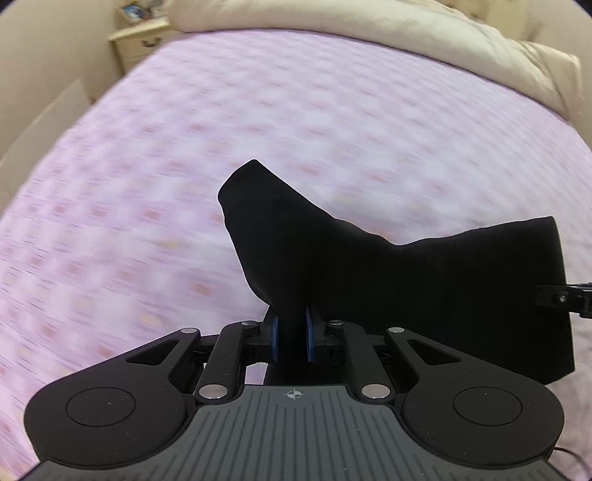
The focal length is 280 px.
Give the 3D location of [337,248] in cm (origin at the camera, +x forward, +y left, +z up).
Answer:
(15.0, -2.2, -0.1)

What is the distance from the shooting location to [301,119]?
1.288ft

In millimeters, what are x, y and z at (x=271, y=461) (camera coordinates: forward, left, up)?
(40, 5, -40)

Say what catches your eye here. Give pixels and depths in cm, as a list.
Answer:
- black pants (407, 273): 15.7 cm
- pink patterned bed sheet (184, 166): 32.9 cm
- cream nightstand (136, 40): 100.7 cm
- cream duvet (407, 33): 61.9 cm

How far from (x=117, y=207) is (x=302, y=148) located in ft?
0.83

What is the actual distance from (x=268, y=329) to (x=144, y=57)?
1715 mm

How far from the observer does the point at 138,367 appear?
64mm

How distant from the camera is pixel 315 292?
0.14 meters

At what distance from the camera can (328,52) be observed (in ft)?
1.90

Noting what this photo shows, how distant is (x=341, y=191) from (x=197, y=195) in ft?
0.55

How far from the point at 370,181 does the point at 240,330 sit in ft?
0.92

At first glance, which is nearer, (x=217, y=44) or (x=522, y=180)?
(x=522, y=180)

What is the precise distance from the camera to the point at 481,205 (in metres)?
0.33

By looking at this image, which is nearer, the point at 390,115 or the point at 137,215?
the point at 137,215

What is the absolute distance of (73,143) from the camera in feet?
1.23

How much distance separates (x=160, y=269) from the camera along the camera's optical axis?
251mm

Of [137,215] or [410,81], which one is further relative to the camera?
[410,81]

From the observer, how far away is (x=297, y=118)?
1.292 ft
